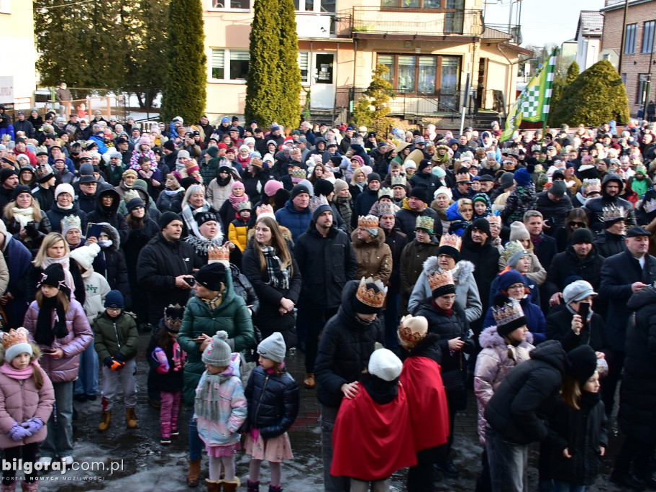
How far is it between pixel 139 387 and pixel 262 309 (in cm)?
172

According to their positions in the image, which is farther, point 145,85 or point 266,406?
point 145,85

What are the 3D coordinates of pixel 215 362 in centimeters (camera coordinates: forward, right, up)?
(550, -88, -91)

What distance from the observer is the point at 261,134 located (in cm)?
2085

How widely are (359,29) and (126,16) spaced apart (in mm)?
15775

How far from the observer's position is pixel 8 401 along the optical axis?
18.0 feet

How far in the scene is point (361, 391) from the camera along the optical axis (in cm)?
489

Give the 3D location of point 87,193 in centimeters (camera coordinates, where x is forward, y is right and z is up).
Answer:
(956, -327, 71)

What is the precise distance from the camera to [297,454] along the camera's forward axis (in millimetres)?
6473

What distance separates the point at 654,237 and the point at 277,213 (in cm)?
480

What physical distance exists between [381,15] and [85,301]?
28.9 m

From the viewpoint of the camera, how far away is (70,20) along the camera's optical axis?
3973cm

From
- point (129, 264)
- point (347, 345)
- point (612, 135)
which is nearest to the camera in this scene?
point (347, 345)

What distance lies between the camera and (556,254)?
26.5 feet

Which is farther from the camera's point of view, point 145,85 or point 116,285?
point 145,85

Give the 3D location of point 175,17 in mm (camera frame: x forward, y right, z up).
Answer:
(27131, -5870, 8812)

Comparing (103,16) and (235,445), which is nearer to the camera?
(235,445)

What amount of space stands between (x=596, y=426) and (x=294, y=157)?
9.02m

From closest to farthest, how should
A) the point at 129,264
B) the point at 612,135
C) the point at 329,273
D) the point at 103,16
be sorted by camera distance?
the point at 329,273, the point at 129,264, the point at 612,135, the point at 103,16

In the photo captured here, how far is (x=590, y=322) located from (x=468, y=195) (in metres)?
4.93

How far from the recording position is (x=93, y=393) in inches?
293

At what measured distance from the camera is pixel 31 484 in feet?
18.3

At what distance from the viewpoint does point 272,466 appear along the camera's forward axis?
18.4 ft
